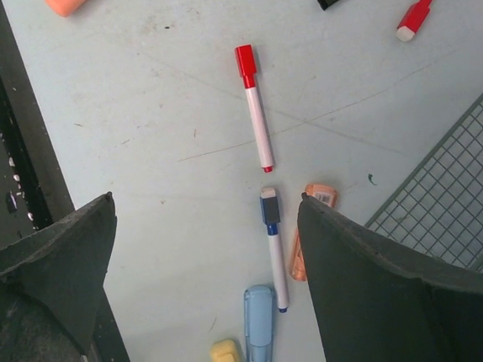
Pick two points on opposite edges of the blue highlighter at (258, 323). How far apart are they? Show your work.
Actual span ≈ 2.5 cm
Edges: (244, 323), (273, 323)
Span in pixels = 273 - 244 = 29 px
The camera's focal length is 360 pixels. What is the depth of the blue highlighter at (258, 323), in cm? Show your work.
Depth = focal length × actual span / span in pixels = 360 × 2.5 / 29 = 31.0 cm
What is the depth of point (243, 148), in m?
0.308
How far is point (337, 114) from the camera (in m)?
0.312
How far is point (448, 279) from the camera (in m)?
0.066
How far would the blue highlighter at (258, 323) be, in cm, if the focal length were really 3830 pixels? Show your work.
Depth = focal length × actual span / span in pixels = 3830 × 2.5 / 29 = 330.2 cm
